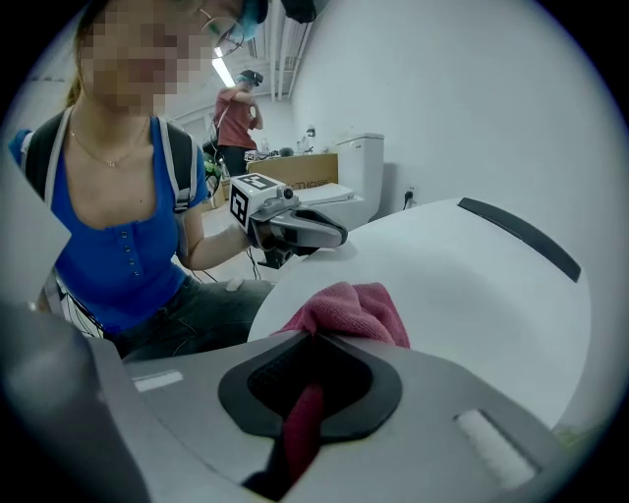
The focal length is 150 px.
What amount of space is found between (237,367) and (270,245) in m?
0.184

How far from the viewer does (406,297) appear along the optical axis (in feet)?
0.431

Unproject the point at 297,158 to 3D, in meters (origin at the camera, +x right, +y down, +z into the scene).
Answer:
(-0.110, -0.680, 0.928)

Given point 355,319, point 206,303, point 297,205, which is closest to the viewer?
point 355,319

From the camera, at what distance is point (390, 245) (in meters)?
0.202

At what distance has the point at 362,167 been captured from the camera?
0.664 m

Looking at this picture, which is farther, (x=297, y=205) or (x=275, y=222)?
(x=297, y=205)

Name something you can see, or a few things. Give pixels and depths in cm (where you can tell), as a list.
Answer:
- white toilet lid (472, 295)
- pink cloth (358, 309): 10.3 cm

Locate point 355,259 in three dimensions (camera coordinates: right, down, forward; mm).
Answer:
(56, 6, 192)

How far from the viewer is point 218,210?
2.624 m

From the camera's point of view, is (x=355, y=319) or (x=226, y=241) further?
(x=226, y=241)

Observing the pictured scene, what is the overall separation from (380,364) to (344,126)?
1.578m

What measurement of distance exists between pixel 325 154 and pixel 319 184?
0.727 ft

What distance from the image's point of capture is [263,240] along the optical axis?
21.1cm

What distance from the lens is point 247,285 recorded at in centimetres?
40.1

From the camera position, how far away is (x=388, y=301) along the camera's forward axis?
0.121 meters

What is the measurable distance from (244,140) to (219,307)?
1.341 metres

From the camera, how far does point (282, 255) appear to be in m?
0.237
